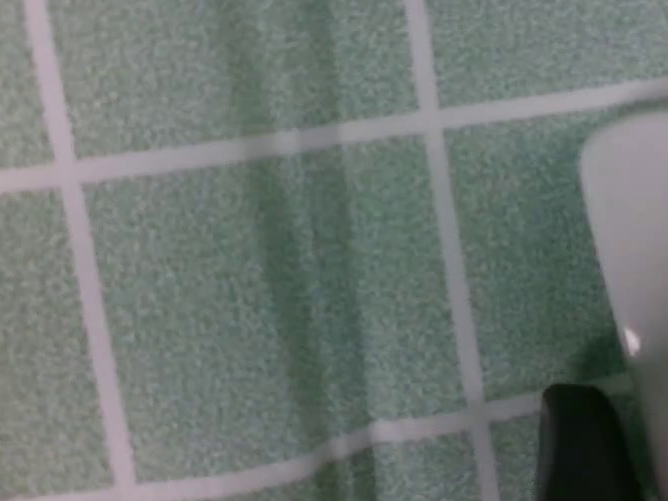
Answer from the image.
what is distance of point (616, 196) to the camera
[centimeters] A rough figure will do.
Answer:
10 cm
Work out how far point (254, 151) is from the camera's viewpoint. [centimeters] A rough figure will do.
Answer:
10 cm
Find the distance between point (124, 324) and the camera. [centimeters] A rough figure will do.
Answer:
10 cm
Point (76, 475) is how far from point (254, 151) in centimeters? A rough figure will do.
Answer:
4 cm
is the camera less than 23 cm away from point (13, 58)
Reply YES or NO.
Answer:
YES
How far into the scene is point (473, 263), counting from the camera in centimeters? A rough figure will do.
Answer:
10 cm
